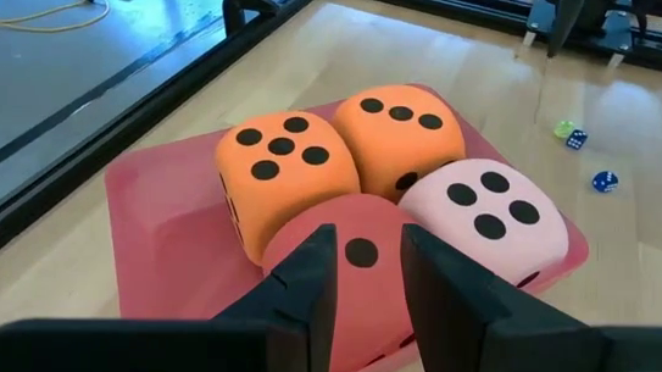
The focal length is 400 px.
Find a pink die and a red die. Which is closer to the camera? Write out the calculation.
Pink die: at (477, 204), depth ≈ 23.3 cm
Red die: at (374, 332), depth ≈ 18.5 cm
Comparison: 18.5 < 23.3
Answer: red die
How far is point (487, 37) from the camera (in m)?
0.587
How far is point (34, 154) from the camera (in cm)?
135.6
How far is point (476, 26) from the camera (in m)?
0.612
